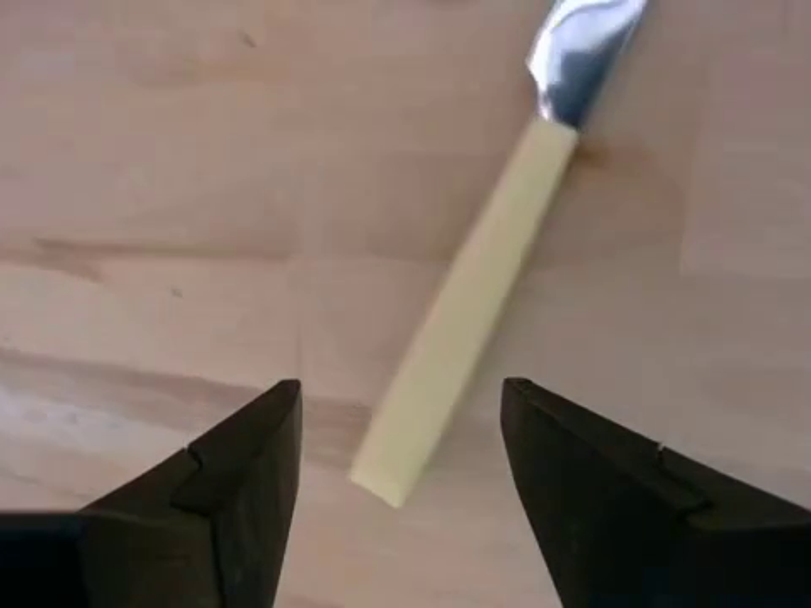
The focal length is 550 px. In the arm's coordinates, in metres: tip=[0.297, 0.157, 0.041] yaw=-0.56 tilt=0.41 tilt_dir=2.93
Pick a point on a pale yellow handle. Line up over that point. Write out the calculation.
Pale yellow handle: pixel (467, 347)
Where the gripper would land: (437, 331)
Offset right in the picture: about 0.007 m
Offset up in the picture: about -0.002 m
Picture right, in the arm's axes = (cos(yaw), sin(yaw)) = (cos(-0.56), sin(-0.56)) = (0.847, -0.531)
Picture up, in the arm's axes = (-sin(yaw), cos(yaw)) = (0.531, 0.847)
Move = offset right * picture right + offset up * picture up = 0.007 * (0.847, -0.531) + (-0.002) * (0.531, 0.847) = (0.005, -0.005) m
New position = tip + move = (0.297, 0.157) + (0.005, -0.005) = (0.302, 0.152) m
Length of the move = sqrt(0.005^2 + (-0.005)^2) = 0.007 m
Lined up already (within 0.02 m)? 0.007 < 0.02, so yes
